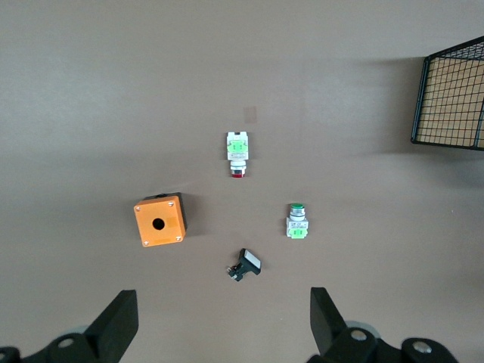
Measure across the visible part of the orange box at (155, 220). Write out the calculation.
Real size ≈ 8.2 cm
Endpoints: (137, 223), (184, 216)
Apparent size = √((184 - 137)² + (223 - 216)²) = 48 px
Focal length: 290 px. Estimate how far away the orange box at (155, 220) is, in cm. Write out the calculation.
Distance = focal length · real size / apparent size = 290 · 8.2 / 48 = 49.5 cm
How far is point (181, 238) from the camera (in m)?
0.522
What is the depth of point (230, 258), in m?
0.595
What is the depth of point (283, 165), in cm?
55.9
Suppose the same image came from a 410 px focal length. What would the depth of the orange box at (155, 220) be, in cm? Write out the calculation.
Distance = focal length · real size / apparent size = 410 · 8.2 / 48 = 70.0 cm
